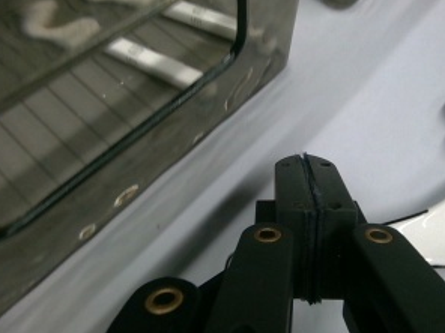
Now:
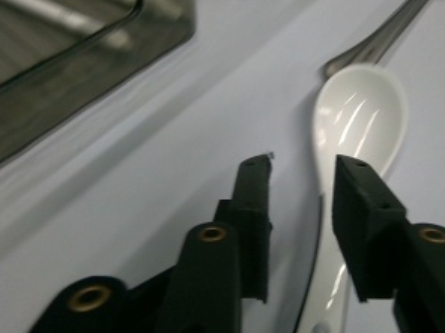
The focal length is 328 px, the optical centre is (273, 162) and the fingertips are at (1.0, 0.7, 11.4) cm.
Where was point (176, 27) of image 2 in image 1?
[269, 63]
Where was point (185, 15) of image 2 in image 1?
[280, 47]
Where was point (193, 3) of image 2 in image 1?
[290, 32]
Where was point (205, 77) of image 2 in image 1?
[302, 124]
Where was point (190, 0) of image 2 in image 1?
[288, 29]
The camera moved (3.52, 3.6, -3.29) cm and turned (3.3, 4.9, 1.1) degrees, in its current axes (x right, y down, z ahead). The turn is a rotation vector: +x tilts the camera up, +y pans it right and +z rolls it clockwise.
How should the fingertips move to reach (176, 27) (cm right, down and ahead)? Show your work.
Same point in image 1: (269, 63)
Lens distortion: small
With the camera's turn undone = (269, 63) rotated by (-3.3, -4.9, -1.1) degrees = (239, 83)
Parallax in x = 239 - 176 = 63 px
Pixels from centre = 239 - 273 = -34 px
Depth = (focal length · move right - pixels from centre · move ahead) / parallax = (328 · 3.52 - (-34) · (-3.29)) / 63 = (1154.56 - 111.86) / 63 = 1042.7 / 63 = 16.6 cm
Right of the camera = (x - centre x) · depth / focal length = (176 - 273) · 16.6 / 328 = -4.9 cm
Down from the camera = (y - centre y) · depth / focal length = (27 - 162) · 16.6 / 328 = -6.8 cm
From the fingertips = (right, down, depth) - fingertips = (-4.9, -6.8, 16.6) - (1.0, 0.7, 11.4) = (-5.9, -7.5, 5.2) cm
Between the fingers? no
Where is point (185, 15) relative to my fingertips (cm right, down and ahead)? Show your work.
Same point in image 1: (280, 47)
Lens distortion: small
With the camera's turn undone = (280, 47) rotated by (-3.3, -4.9, -1.1) degrees = (250, 68)
Parallax in x = 250 - 185 = 65 px
Pixels from centre = 250 - 273 = -23 px
Depth = (focal length · move right - pixels from centre · move ahead) / parallax = (328 · 3.52 - (-23) · (-3.29)) / 65 = (1154.56 - 75.67) / 65 = 1078.89 / 65 = 16.6 cm
Right of the camera = (x - centre x) · depth / focal length = (185 - 273) · 16.6 / 328 = -4.5 cm
Down from the camera = (y - centre y) · depth / focal length = (15 - 162) · 16.6 / 328 = -7.4 cm
From the fingertips = (right, down, depth) - fingertips = (-4.5, -7.4, 16.6) - (1.0, 0.7, 11.4) = (-5.5, -8.1, 5.2) cm
Between the fingers? no
